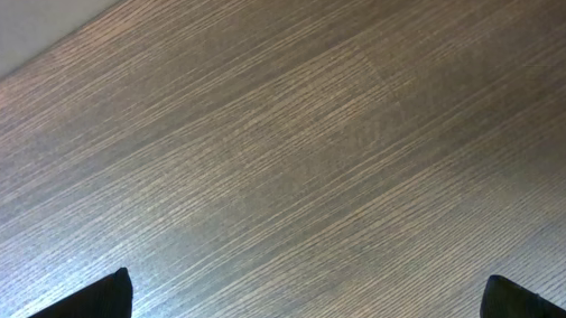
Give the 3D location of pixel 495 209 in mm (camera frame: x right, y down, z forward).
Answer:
(160, 38, 262)

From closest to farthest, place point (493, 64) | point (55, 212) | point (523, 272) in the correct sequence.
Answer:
point (523, 272) → point (493, 64) → point (55, 212)

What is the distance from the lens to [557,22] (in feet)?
0.90

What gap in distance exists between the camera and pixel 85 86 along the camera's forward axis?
12.21 inches

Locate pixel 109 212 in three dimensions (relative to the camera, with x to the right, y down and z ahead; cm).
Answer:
(-13.6, 4.2, 29.4)

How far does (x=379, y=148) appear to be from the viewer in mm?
277

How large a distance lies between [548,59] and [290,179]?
0.736 feet

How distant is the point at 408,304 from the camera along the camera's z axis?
0.26 meters

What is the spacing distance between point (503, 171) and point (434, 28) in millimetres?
126

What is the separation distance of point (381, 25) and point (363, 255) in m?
0.18

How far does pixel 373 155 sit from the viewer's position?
27.7cm

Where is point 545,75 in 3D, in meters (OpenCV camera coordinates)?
(0.206, -0.066, 0.270)

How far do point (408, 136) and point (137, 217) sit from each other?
0.22m

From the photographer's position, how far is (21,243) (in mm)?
298

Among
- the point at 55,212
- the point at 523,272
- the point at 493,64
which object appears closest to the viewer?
the point at 523,272

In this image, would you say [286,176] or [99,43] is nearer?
[286,176]

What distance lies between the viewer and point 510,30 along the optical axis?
27.7cm

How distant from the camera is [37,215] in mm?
300

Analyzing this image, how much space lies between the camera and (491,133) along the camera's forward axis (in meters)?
0.27

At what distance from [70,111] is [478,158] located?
0.33 metres

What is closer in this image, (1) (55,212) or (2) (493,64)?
(2) (493,64)

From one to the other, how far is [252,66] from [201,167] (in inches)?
3.58
